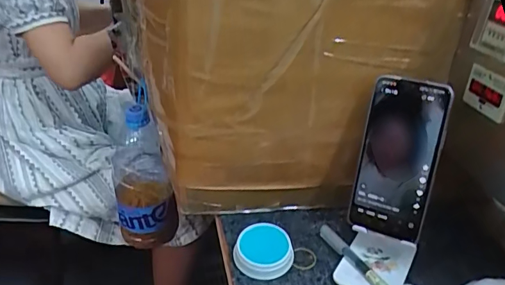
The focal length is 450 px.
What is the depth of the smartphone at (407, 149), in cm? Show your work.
Edge pixels: (416, 79), (382, 234)
True span across the line of sight: about 16.1 cm
Span in the image = sqrt((416 - 382)^2 + (234 - 79)^2) = 159 px
Distance = focal length * true span / span in the image = 450 * 16.1 / 159 = 45.6 cm
